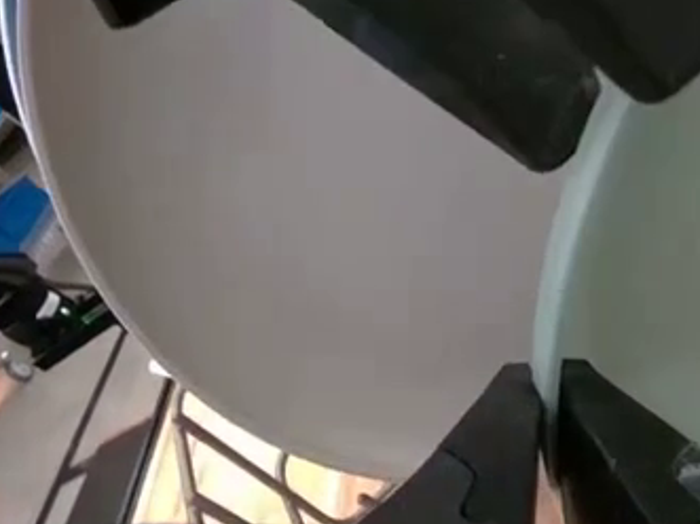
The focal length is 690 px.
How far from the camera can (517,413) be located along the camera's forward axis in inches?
3.16

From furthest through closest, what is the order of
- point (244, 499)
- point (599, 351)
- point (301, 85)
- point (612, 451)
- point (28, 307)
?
point (28, 307), point (244, 499), point (301, 85), point (599, 351), point (612, 451)

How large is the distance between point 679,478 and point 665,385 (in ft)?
0.171

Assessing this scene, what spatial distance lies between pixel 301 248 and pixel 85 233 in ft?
0.184

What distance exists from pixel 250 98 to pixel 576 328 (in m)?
0.123

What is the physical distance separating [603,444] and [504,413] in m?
0.013

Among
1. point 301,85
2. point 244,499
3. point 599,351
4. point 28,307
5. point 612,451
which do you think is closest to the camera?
point 612,451

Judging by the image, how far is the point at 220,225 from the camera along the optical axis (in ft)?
0.662

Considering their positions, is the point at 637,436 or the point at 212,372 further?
the point at 212,372

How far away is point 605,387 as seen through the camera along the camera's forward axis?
0.285 feet

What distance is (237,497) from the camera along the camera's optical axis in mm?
439

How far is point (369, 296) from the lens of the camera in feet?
0.683

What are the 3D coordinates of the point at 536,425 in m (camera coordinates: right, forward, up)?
(0.022, 0.079, -0.020)

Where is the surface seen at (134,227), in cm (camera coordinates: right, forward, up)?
(-5.5, 19.3, 0.9)

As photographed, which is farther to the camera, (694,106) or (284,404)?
(284,404)

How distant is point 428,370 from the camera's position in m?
0.204

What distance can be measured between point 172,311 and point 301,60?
0.251 feet

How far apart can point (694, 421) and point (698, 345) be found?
1.6 centimetres

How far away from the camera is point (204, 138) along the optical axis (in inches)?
7.62

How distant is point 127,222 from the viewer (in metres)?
0.192

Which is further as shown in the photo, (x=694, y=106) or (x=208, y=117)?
(x=208, y=117)

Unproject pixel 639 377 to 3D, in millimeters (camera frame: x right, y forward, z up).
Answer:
(48, 107, -19)

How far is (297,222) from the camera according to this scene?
20.6cm
